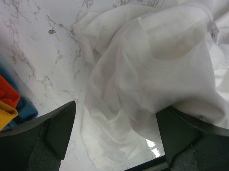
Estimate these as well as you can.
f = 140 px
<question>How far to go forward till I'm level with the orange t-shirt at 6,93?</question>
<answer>35mm.</answer>
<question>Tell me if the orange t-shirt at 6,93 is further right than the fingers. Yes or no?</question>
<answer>No.</answer>
